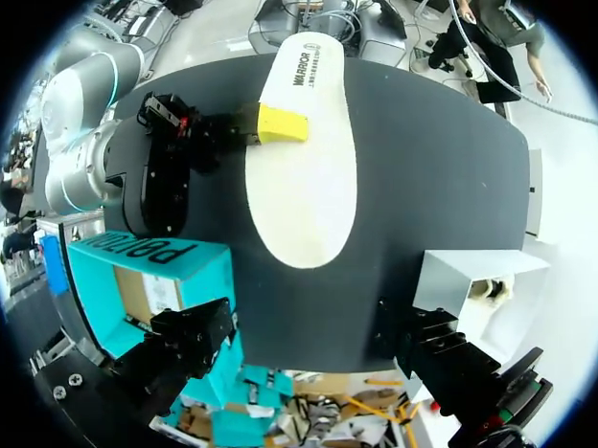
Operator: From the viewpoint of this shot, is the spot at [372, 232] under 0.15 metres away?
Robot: nope
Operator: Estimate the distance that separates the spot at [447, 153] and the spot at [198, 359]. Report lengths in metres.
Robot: 0.444 metres
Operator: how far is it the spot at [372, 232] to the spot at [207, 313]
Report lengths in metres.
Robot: 0.303 metres
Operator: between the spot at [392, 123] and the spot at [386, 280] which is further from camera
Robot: the spot at [386, 280]
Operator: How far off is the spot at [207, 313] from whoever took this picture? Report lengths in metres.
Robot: 0.079 metres
